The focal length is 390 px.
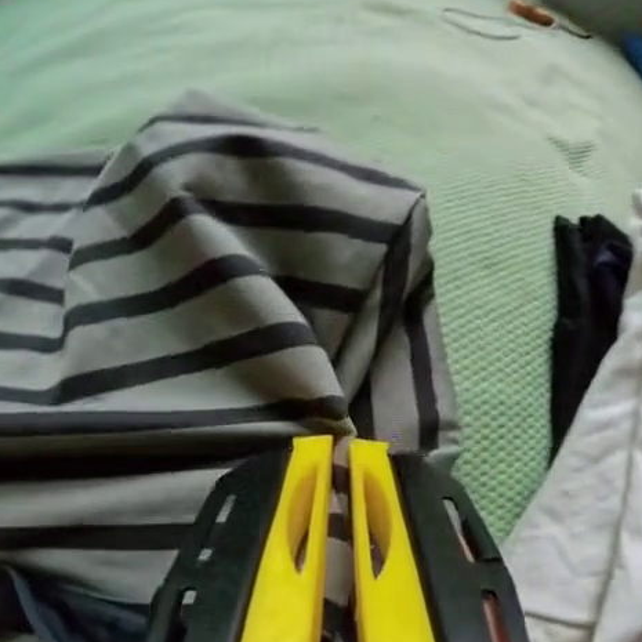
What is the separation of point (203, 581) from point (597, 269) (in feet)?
0.867

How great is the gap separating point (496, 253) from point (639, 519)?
184 mm

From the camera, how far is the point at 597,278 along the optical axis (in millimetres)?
212

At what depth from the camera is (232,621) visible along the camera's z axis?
5.3cm

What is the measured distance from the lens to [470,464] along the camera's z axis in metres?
0.181

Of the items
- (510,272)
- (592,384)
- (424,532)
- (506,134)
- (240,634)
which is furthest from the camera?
(506,134)

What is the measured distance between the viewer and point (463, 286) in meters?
0.230

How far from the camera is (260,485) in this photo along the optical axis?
0.090 metres

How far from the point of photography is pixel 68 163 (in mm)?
241

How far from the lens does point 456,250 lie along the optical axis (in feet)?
0.796

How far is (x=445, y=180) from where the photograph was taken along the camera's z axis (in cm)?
27.5

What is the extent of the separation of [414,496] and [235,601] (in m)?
0.049

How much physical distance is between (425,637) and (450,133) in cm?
34.9

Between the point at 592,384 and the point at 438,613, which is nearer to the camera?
the point at 438,613

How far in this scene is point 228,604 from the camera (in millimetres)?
57

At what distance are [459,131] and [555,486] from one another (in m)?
0.291

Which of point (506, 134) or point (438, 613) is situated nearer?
point (438, 613)

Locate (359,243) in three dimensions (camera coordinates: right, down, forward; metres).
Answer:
(0.015, -0.032, 0.163)

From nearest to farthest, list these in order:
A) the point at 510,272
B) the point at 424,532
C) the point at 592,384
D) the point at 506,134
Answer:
1. the point at 424,532
2. the point at 592,384
3. the point at 510,272
4. the point at 506,134

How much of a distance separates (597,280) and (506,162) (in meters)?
0.145

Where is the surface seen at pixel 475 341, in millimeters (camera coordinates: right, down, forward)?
(88, 8, 214)

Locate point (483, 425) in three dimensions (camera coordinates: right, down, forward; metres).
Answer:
(0.088, 0.053, 0.191)

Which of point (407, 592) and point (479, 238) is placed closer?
point (407, 592)
